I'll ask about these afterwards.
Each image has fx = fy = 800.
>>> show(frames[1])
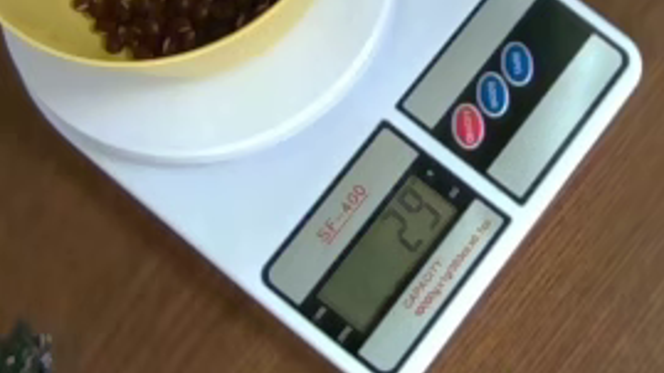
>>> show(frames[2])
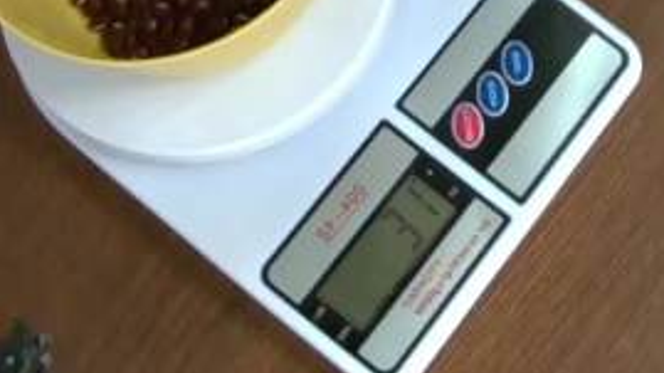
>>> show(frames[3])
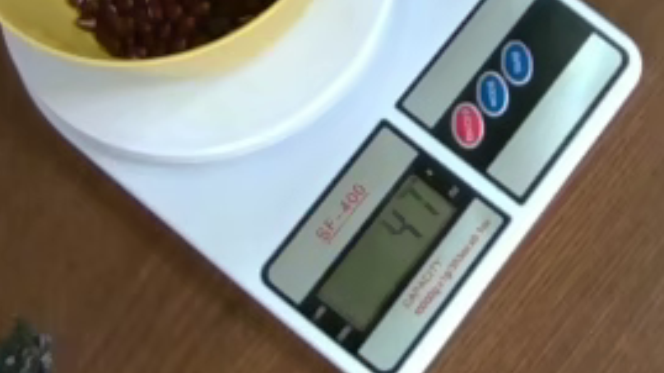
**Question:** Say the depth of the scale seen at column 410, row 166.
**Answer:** about 27.6 centimetres

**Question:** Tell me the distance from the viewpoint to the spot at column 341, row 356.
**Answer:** about 27.0 centimetres

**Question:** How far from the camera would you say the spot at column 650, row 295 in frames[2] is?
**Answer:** about 27.4 centimetres

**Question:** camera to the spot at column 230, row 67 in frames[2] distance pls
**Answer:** about 26.3 centimetres

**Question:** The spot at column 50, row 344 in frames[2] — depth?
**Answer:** about 30.6 centimetres

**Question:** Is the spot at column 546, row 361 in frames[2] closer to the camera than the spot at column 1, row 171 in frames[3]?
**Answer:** yes

